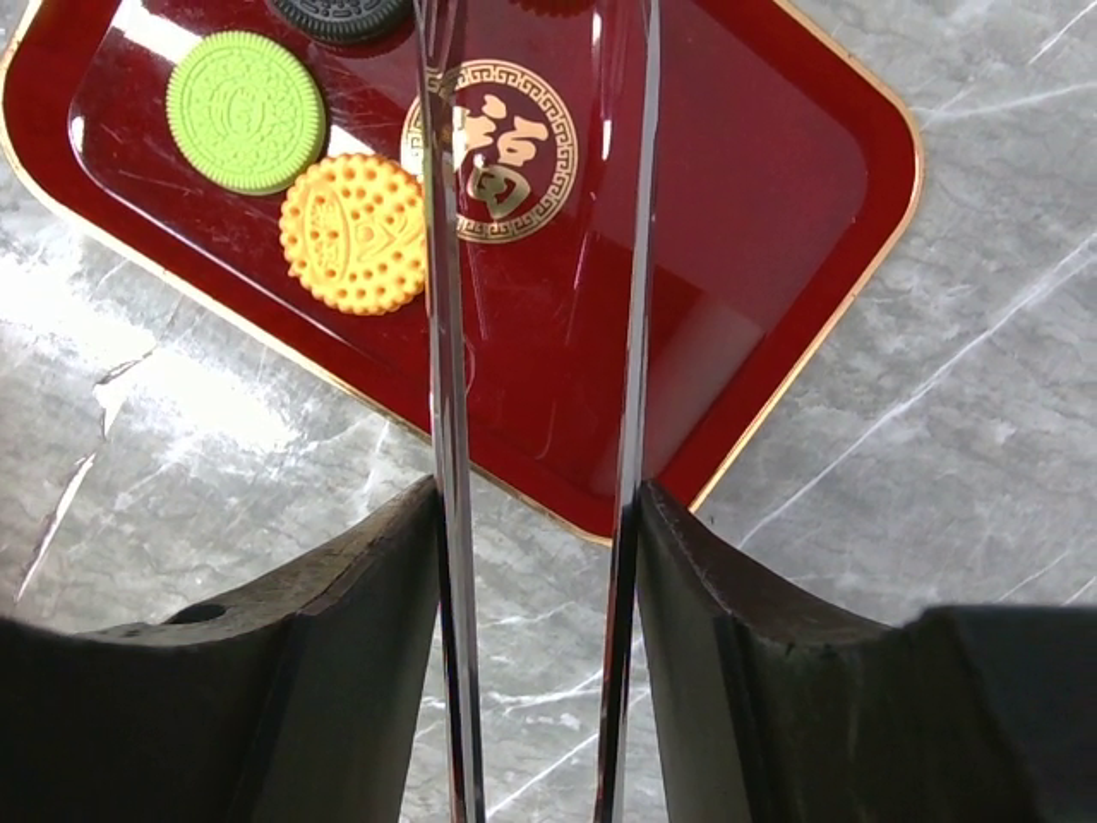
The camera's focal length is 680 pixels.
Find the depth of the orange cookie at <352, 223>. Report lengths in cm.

20.2 cm

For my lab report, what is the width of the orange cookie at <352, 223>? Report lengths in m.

0.043 m

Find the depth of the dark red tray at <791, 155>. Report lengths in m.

0.218 m

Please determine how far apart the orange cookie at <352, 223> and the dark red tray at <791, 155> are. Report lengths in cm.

14.1 cm

